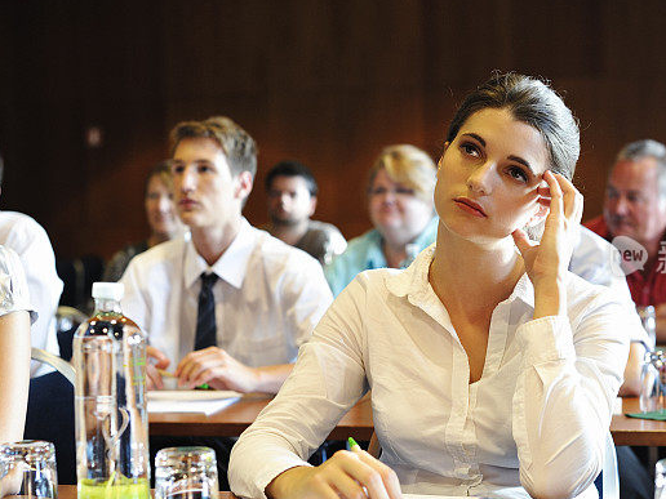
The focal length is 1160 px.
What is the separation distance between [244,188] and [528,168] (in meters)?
2.26

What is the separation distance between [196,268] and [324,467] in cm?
245

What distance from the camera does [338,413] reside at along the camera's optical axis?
81.9 inches

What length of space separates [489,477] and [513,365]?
0.20 metres

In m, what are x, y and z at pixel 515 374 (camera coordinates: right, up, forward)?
(0.33, -0.23, 2.08)

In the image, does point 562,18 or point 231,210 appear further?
point 562,18

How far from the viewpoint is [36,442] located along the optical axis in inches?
62.5

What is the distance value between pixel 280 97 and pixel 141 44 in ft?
3.90

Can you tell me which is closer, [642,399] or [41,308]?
[642,399]

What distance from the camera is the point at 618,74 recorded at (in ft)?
26.2

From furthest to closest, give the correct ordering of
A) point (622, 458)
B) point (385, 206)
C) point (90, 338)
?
1. point (385, 206)
2. point (622, 458)
3. point (90, 338)

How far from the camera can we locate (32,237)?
4.13 metres

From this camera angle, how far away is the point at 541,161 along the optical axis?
6.83 ft

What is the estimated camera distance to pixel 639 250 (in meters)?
4.97

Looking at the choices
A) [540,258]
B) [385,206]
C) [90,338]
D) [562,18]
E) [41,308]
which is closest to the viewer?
[90,338]

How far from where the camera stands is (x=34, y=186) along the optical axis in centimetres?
930

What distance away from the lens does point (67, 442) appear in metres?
2.40

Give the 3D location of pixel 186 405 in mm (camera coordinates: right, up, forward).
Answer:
(-382, -407, 3047)

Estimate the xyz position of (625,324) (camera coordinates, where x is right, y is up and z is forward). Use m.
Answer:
(0.53, -0.14, 2.08)

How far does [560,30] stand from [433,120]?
1.10m

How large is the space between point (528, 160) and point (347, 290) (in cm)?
43

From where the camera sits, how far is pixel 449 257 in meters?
2.16
